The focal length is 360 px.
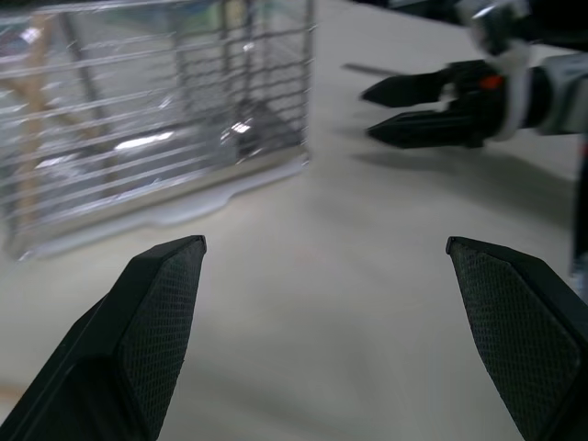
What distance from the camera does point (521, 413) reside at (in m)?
0.069

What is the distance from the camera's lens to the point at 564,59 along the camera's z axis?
262 mm

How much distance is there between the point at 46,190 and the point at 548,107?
0.341 meters

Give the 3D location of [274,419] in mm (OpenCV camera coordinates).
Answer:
(-9, 78, 143)

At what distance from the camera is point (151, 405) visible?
6.6 cm

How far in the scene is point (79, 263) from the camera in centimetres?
21.5

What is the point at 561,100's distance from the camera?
25.6 cm

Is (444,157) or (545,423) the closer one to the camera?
(545,423)

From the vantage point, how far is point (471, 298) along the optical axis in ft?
0.295

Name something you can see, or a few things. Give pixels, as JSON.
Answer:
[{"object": "basket", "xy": [157, 119]}]

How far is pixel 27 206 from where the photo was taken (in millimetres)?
210

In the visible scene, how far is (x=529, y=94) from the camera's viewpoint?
0.847ft

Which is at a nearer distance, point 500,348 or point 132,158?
point 500,348

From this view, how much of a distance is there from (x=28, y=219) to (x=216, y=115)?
13.1cm

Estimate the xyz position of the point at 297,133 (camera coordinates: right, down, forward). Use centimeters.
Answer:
(0.1, -6.7, 27.5)

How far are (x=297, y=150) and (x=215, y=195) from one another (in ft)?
0.239

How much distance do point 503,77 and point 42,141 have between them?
0.296 metres

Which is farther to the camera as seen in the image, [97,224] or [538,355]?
[97,224]
